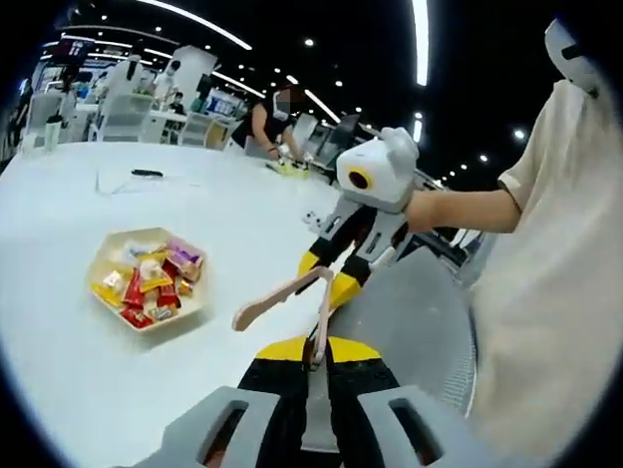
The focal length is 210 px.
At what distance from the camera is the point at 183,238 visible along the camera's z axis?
0.380 metres

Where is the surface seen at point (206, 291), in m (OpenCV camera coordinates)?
(-0.167, 0.091, 0.299)

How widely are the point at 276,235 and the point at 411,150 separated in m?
0.465

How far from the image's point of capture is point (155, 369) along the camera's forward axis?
0.152 meters

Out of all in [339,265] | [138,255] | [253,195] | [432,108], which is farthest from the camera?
[432,108]

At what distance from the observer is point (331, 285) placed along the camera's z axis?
0.654ft

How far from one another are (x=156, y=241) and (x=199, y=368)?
0.241 metres

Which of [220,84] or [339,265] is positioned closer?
[339,265]

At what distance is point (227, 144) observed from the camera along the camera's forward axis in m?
1.589

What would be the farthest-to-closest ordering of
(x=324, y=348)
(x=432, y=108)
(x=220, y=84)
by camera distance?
(x=220, y=84), (x=432, y=108), (x=324, y=348)

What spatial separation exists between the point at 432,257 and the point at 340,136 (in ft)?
6.884

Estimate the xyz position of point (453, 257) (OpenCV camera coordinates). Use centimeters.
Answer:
(208.7, 34.2, 260.2)

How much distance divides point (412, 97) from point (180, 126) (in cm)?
392.0

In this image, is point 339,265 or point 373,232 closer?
point 373,232

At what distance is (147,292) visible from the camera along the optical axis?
0.216 meters

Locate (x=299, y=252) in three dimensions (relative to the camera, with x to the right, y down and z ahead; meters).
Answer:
(-0.032, 0.051, 0.565)

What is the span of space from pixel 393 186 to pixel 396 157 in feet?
0.092

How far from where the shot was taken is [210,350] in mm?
220

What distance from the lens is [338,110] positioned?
4901mm

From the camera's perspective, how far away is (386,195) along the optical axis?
0.194 m

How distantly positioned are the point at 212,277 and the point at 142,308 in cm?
14.8

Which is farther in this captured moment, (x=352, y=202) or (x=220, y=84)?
(x=220, y=84)

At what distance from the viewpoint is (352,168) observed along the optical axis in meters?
0.192
